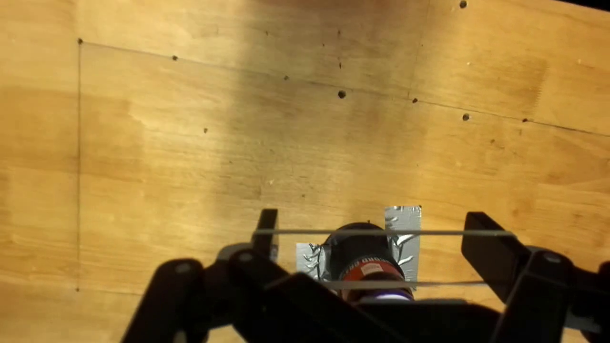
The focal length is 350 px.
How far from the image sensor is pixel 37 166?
16.36 inches

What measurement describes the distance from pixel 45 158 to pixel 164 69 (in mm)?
179

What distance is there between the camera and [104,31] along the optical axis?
0.385m

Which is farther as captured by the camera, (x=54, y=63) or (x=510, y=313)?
(x=54, y=63)

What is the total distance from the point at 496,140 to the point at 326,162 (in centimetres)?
21.8

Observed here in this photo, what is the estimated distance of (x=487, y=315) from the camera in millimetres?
91

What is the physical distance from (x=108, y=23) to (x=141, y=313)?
399mm

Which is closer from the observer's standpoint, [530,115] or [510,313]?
[510,313]

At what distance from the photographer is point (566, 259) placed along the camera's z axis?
11.6 cm

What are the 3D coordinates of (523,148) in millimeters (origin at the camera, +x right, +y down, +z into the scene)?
(280, -32, 450)

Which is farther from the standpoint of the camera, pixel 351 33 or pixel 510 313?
pixel 351 33

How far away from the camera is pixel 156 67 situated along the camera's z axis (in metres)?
0.398

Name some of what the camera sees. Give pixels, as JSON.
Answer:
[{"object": "thin pale band", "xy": [440, 232]}]

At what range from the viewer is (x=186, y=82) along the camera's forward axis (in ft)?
1.324

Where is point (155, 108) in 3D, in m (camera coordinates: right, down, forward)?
(-0.177, -0.076, 0.408)

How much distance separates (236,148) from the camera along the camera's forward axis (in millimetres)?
424

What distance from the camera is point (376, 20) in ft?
1.316

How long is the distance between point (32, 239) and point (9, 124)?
0.143m
